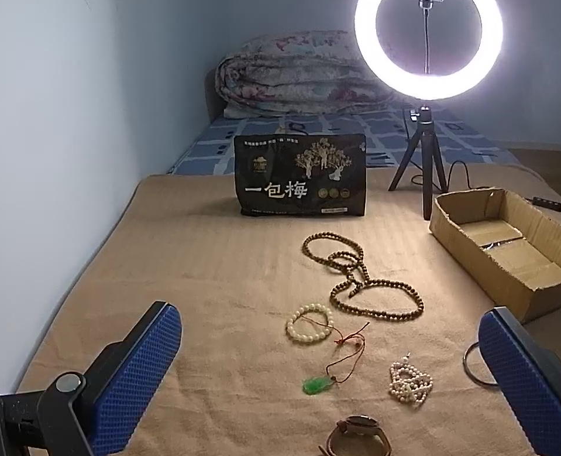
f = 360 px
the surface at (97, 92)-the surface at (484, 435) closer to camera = surface at (484, 435)
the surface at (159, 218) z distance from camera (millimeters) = 682
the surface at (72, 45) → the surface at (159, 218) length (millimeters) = 367
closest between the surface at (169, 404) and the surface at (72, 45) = surface at (169, 404)
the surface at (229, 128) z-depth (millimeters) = 1273
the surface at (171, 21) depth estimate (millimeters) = 889
